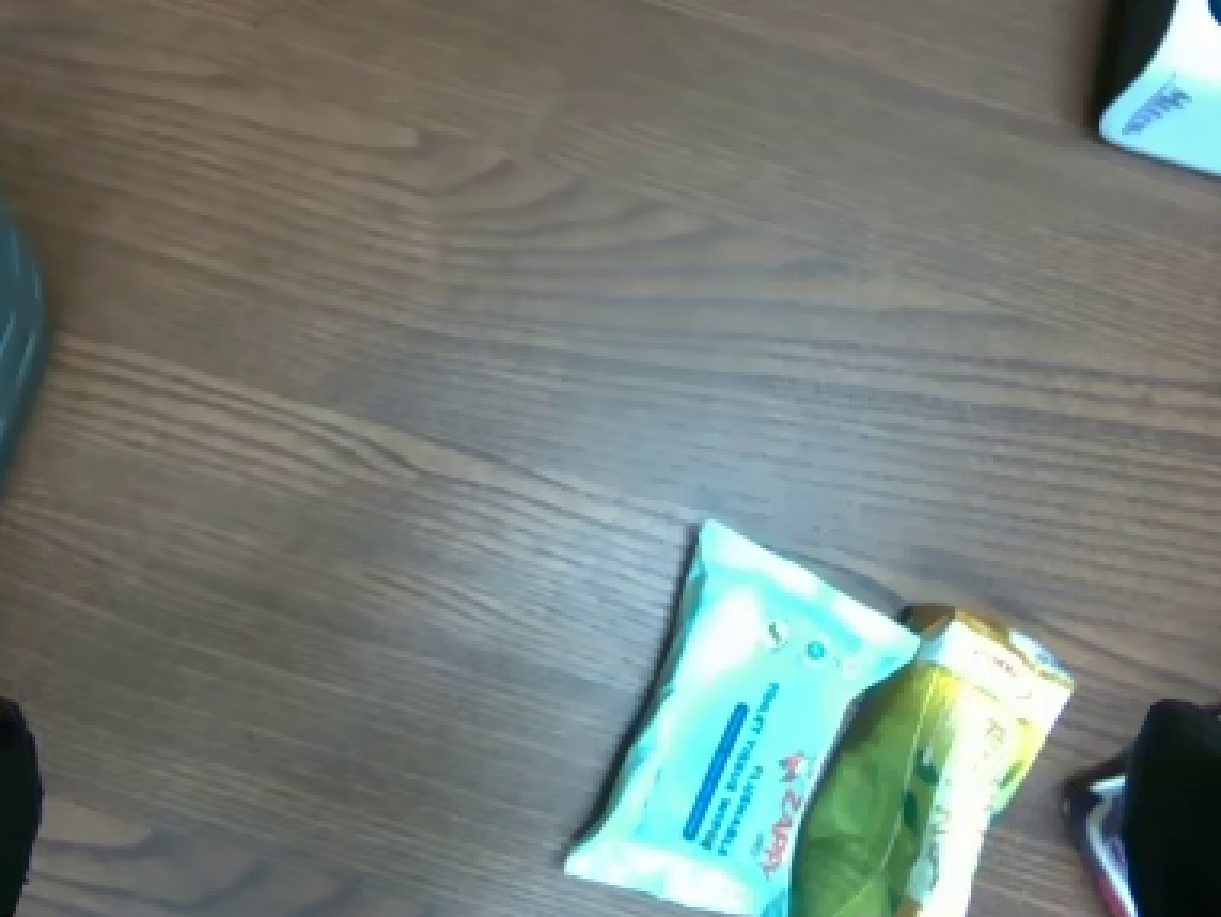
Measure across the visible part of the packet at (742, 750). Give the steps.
Actual size ≈ 12.3 cm
Opposite edges: (681, 902), (813, 574)
Apparent size = √((813 - 681)² + (902 - 574)²) = 354 px
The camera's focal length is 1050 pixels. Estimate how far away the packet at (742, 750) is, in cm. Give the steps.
Depth = focal length · actual size / apparent size = 1050 · 12.3 / 354 = 36.5 cm
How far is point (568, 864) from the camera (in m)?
0.37
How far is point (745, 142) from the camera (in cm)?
44.3
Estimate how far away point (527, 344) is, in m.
0.41
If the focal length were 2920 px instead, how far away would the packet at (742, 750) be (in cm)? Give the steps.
Depth = focal length · actual size / apparent size = 2920 · 12.3 / 354 = 101.5 cm
